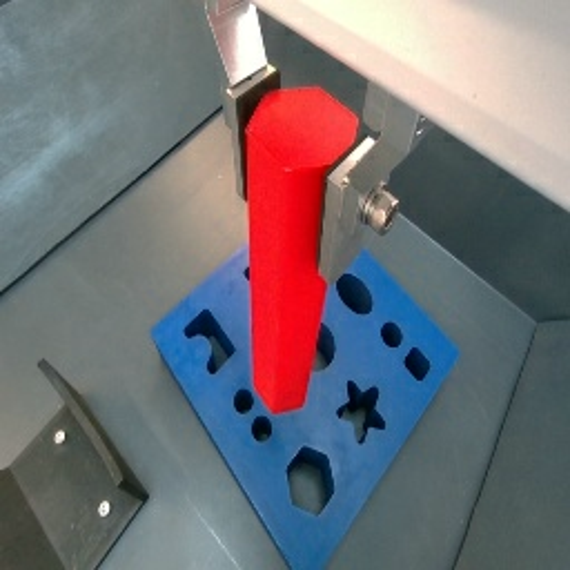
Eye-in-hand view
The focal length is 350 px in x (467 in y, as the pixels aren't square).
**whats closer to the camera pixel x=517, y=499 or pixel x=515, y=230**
pixel x=517, y=499

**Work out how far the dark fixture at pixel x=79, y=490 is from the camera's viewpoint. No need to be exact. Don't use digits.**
thirty-three centimetres

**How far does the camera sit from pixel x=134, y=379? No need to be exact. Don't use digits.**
thirty-nine centimetres

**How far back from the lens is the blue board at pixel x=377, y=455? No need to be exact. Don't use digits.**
thirty-one centimetres

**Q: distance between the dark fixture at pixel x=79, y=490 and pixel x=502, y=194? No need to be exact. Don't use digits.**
fifty-two centimetres

